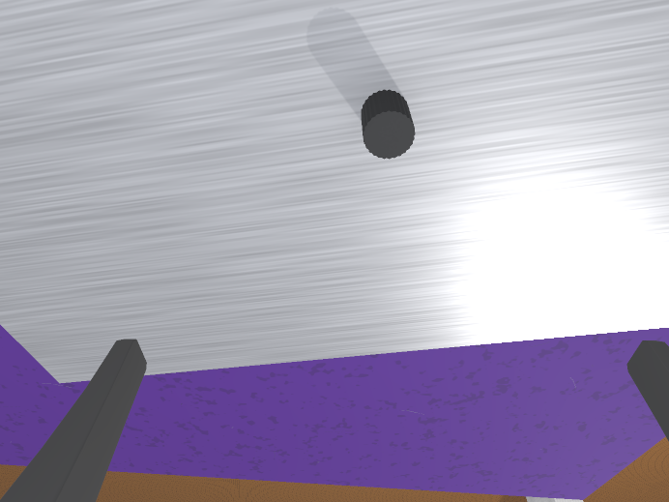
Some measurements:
Prompt: Please compute the straight-line distance between the point at (215, 311) and the cap @ (387, 125).
(A) 14.0 cm
(B) 26.8 cm
(C) 51.2 cm
Response: (A)

Prompt: Please compute the straight-line distance between the point at (450, 355) and the point at (493, 279).
(A) 12.7 cm
(B) 1.7 cm
(C) 3.3 cm
(D) 6.5 cm
Response: (D)

Prompt: Please compute the straight-line distance between the point at (294, 432) and the point at (582, 301).
(A) 30.8 cm
(B) 45.1 cm
(C) 21.1 cm
(D) 14.4 cm
Response: (C)

